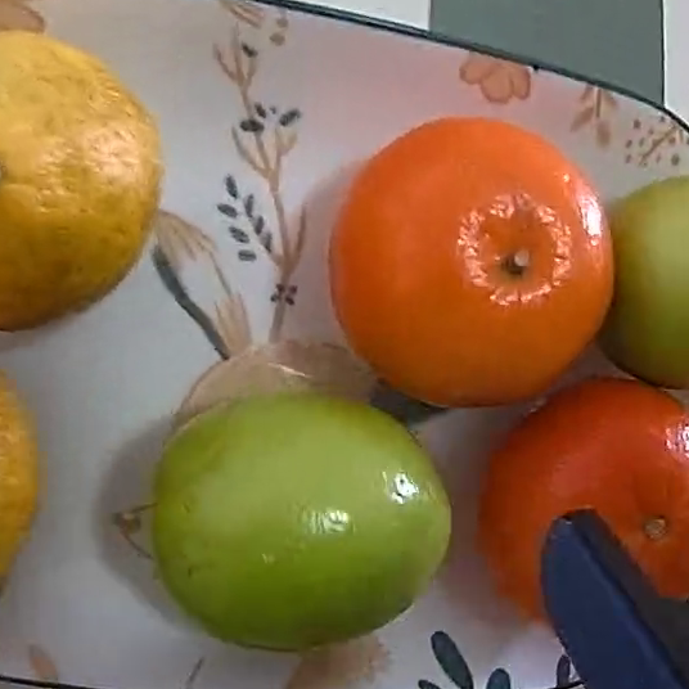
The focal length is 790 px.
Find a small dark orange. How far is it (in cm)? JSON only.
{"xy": [468, 243], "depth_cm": 14.4}
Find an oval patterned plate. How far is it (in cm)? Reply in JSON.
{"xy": [268, 98], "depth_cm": 17.6}
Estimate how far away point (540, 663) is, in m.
0.18
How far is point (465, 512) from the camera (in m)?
0.19
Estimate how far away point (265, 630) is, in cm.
14.3
